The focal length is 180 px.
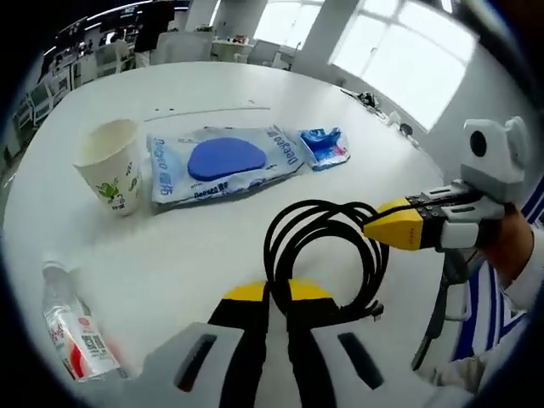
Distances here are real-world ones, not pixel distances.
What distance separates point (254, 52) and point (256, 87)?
103.52 inches

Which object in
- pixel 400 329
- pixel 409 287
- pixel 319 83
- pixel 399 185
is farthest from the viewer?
pixel 319 83

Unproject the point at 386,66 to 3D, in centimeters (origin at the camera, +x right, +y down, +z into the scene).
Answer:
(138.9, -173.6, 146.1)

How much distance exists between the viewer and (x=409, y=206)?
0.117m

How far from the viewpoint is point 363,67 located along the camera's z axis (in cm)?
170.9

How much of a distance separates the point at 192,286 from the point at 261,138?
0.747 feet

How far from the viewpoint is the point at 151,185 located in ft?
0.568

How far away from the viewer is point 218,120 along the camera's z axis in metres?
0.297

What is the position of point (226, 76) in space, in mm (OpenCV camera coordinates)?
(-178, -439, 494)

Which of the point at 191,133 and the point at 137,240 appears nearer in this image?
the point at 137,240

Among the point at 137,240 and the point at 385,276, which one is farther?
the point at 385,276

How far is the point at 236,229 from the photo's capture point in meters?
0.181

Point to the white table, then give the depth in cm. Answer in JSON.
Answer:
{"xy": [212, 246], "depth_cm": 16.1}

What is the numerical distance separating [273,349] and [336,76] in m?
2.870

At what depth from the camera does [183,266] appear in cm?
13.9

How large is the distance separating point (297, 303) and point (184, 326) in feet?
0.349

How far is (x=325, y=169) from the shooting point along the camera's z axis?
0.995ft

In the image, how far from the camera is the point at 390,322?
159 mm
